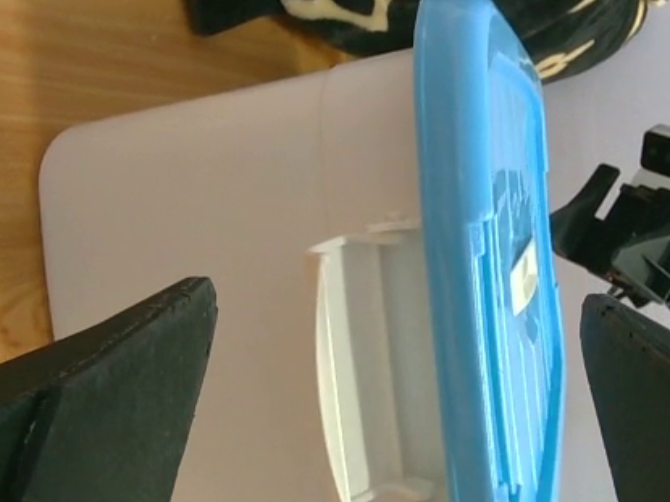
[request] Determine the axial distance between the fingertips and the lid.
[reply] Around 6.4 cm.
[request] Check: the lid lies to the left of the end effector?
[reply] No.
